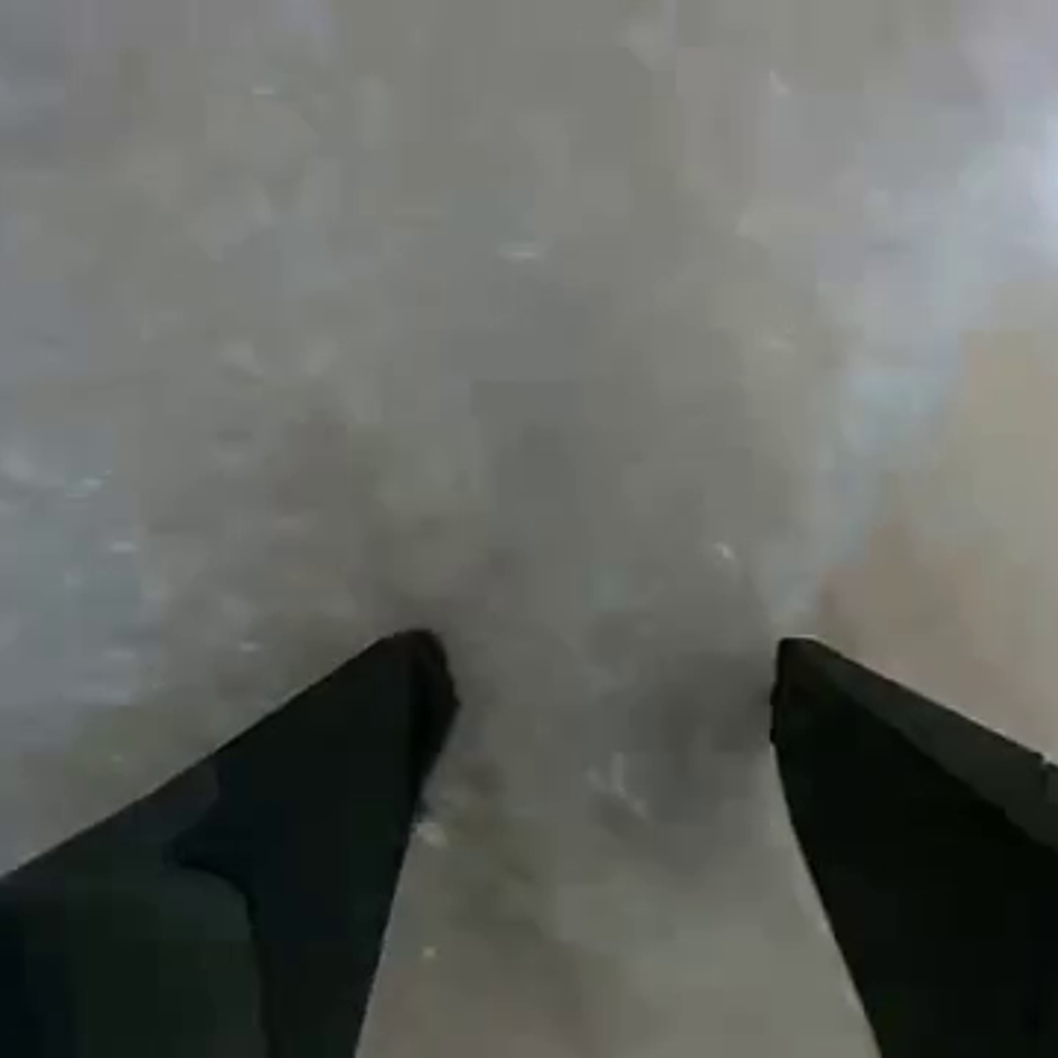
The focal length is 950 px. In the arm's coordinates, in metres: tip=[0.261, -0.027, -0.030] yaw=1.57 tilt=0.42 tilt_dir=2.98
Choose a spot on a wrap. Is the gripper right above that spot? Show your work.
Wrap: at (565, 442)
Where the gripper would land: (628, 694)
Error right in the image ≈ -0.008 m
Error up in the image ≈ 0.028 m
Image right, in the arm's axes = (cos(yaw), sin(yaw)) = (cos(1.57), sin(1.57)) = (0.001, 1.000)
Image up, in the arm's axes = (-sin(yaw), cos(yaw)) = (-1.000, 0.001)
Move = error right · image right + error up · image up = -0.008 · (0.001, 1.000) + 0.028 · (-1.000, 0.001) = (-0.028, -0.008) m
New position = tip + move = (0.261, -0.027) + (-0.028, -0.008) = (0.233, -0.035) m
Distance to move = √((-0.028)² + (-0.008)²) = 0.029 m
Lined up (within 0.02 m)? 0.029 ≥ 0.02, so no
